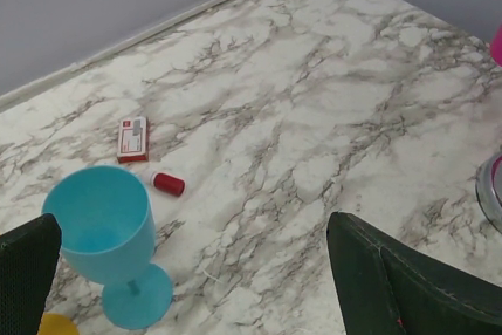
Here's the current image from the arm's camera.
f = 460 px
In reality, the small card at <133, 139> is 39 mm wide.
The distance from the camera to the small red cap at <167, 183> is 550 mm.
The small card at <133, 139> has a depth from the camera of 600 mm.
